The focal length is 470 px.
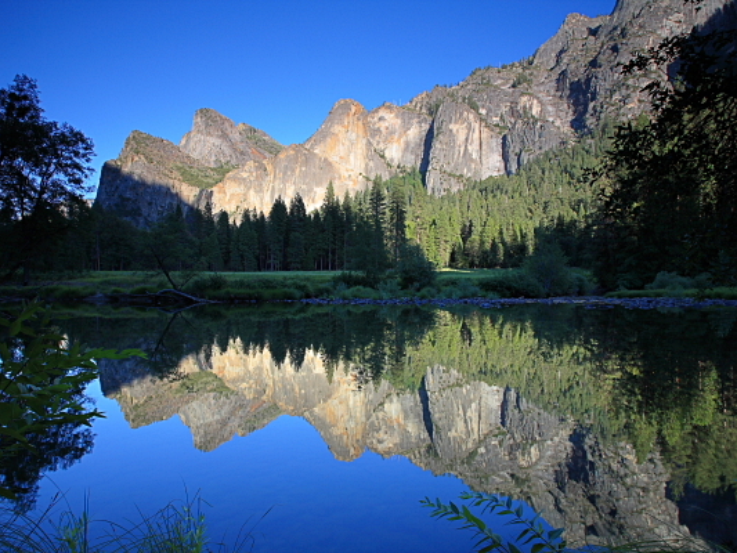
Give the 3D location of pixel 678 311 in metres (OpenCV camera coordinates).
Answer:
(15.01, 1.71, 22.99)

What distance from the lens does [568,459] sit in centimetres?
552

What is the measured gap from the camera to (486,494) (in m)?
4.77

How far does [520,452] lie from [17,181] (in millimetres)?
10515

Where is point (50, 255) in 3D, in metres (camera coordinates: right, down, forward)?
(-9.20, -0.62, 13.59)

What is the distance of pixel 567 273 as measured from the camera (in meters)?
37.7

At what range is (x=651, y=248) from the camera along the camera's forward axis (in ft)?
111

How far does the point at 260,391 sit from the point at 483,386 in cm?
433

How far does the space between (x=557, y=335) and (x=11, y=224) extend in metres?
14.9

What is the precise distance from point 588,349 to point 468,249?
68.0 metres

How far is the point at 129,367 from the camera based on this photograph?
38.8 feet

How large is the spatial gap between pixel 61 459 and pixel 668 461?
7.12 metres

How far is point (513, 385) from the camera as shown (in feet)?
29.9

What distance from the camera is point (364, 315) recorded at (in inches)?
943

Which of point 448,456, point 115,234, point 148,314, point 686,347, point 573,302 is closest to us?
point 448,456

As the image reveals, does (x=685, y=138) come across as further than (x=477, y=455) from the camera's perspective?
No

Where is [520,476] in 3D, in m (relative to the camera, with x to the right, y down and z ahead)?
(1.68, 2.21, 5.22)

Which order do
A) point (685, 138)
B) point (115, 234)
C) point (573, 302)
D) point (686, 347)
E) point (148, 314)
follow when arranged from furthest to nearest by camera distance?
point (115, 234), point (573, 302), point (148, 314), point (686, 347), point (685, 138)

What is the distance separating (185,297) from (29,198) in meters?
26.8

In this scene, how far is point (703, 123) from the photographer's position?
4893 mm

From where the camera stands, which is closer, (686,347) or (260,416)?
(260,416)

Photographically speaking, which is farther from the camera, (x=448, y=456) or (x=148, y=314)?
(x=148, y=314)

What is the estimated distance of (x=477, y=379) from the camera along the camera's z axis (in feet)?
31.8
